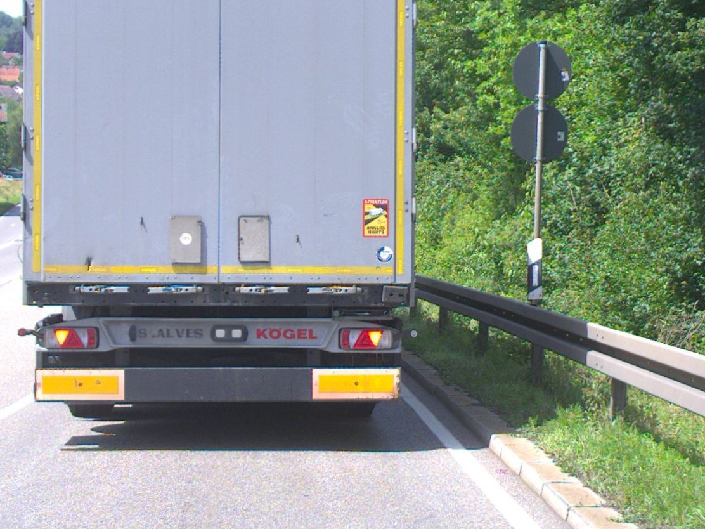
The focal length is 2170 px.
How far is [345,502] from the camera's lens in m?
11.9

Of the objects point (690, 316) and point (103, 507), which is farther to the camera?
point (690, 316)

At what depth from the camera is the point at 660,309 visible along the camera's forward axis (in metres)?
22.6

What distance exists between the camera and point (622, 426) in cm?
1456

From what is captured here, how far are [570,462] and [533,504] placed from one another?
3.85 ft

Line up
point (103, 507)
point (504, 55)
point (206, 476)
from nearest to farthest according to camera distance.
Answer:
1. point (103, 507)
2. point (206, 476)
3. point (504, 55)

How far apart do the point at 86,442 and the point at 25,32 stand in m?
2.83

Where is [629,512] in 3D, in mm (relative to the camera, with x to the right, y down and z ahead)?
(1378, 1222, 10812)

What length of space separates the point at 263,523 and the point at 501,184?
127 ft

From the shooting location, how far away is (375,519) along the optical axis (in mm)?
11170

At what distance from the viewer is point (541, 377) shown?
61.1 ft

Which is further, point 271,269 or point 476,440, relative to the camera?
point 476,440

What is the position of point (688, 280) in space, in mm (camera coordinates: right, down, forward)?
(3544, 168, 22977)

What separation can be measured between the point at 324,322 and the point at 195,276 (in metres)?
2.24

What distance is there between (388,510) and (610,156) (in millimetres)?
18011

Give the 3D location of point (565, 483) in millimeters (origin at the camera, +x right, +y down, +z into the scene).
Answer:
(1181, 1200, 12043)

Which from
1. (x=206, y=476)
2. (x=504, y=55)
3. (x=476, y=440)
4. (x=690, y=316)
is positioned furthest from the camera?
(x=504, y=55)

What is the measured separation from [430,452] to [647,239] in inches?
496

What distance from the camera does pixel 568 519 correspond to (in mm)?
11123

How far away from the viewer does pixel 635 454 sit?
1221 cm

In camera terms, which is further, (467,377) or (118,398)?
(467,377)

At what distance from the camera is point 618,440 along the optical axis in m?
13.0

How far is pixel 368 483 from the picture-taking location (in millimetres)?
12949
